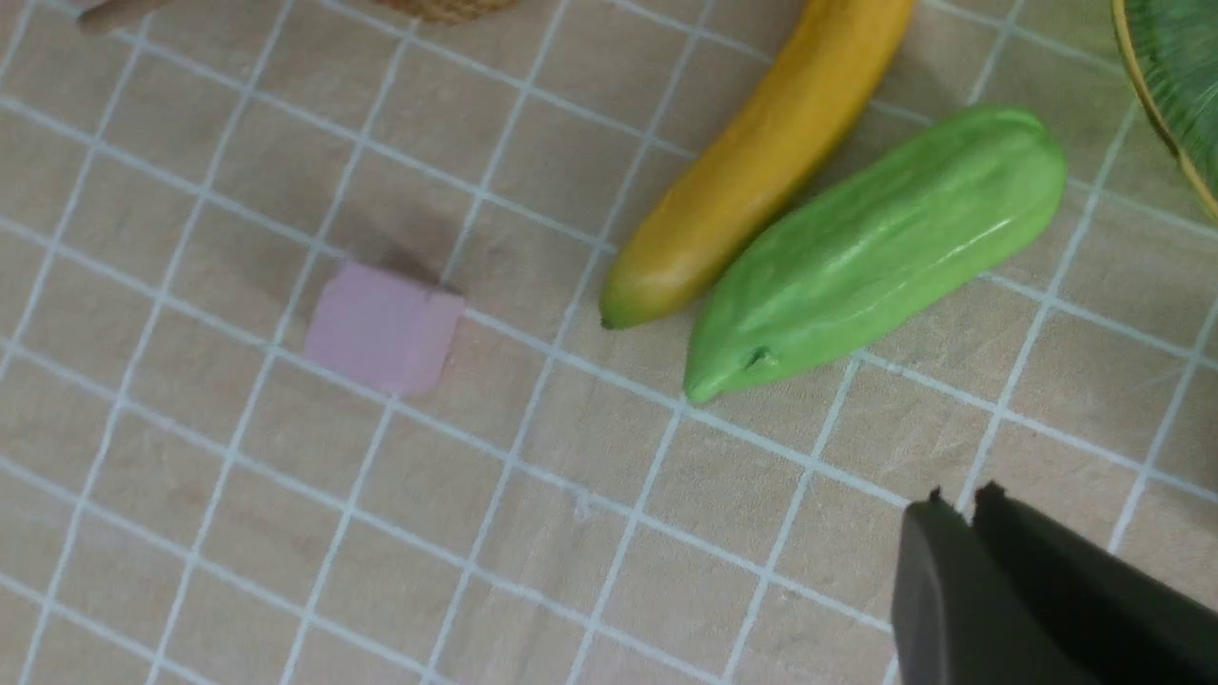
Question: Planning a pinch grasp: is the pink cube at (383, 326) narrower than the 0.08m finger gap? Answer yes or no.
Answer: Yes.

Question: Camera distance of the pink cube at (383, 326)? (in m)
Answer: 0.281

